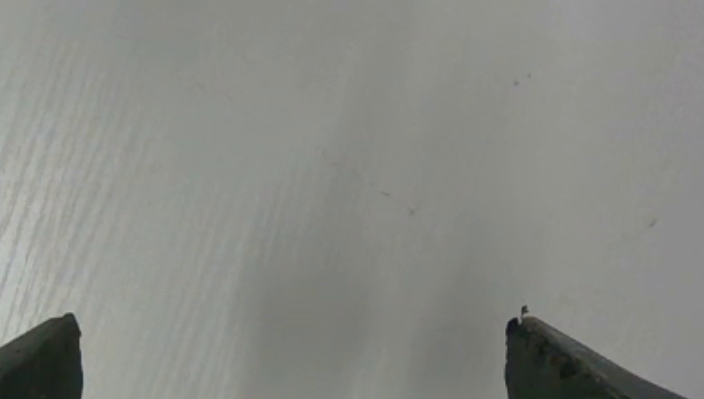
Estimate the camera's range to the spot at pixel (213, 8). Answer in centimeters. Estimated at 21.8 cm.
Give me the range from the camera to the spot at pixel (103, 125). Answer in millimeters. Around 216 mm.
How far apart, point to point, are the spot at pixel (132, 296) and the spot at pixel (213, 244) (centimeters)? Somewhere around 2.8 cm.
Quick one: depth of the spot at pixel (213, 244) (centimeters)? 21.9 cm.
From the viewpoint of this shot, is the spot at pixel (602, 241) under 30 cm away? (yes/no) yes
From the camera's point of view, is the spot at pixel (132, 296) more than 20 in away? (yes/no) no
